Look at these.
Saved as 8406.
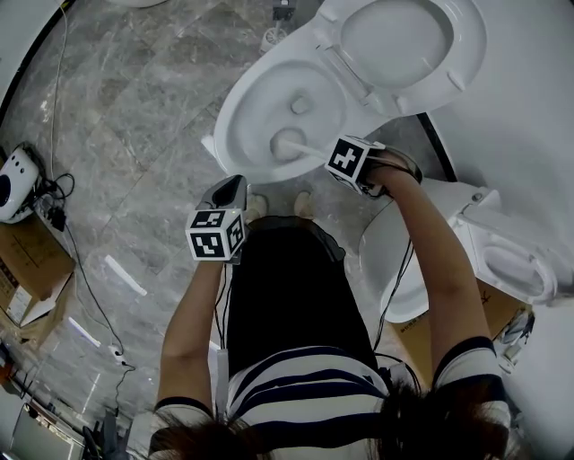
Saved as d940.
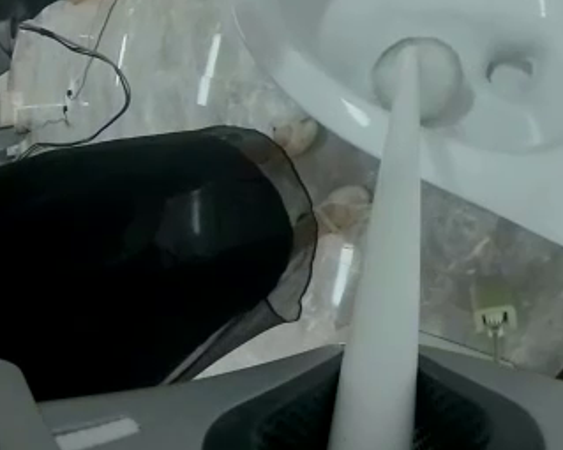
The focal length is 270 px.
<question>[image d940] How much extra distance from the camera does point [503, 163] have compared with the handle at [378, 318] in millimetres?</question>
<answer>The range offset of point [503, 163] beyond the handle at [378, 318] is 75 mm.</answer>
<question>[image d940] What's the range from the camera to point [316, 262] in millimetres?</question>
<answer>Point [316, 262] lies at roughly 748 mm from the camera.</answer>
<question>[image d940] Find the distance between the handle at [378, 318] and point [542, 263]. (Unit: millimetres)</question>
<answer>The handle at [378, 318] and point [542, 263] are 666 mm apart.</answer>
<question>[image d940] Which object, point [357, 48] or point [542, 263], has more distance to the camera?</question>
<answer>Looking at point [357, 48] and point [542, 263], the one further back is point [542, 263].</answer>
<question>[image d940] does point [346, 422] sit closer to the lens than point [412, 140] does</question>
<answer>yes</answer>
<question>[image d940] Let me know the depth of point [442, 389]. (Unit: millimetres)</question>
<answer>Relative to the camera, point [442, 389] sits at a depth of 59 mm.</answer>
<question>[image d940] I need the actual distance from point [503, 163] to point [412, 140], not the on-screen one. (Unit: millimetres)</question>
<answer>Going straight from point [503, 163] to point [412, 140] covers 109 mm.</answer>
